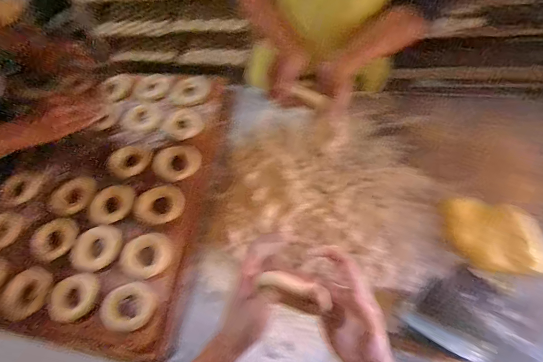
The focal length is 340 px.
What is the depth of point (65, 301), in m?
0.56
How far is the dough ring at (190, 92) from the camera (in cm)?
77.2
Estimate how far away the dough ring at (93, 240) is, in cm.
61.4
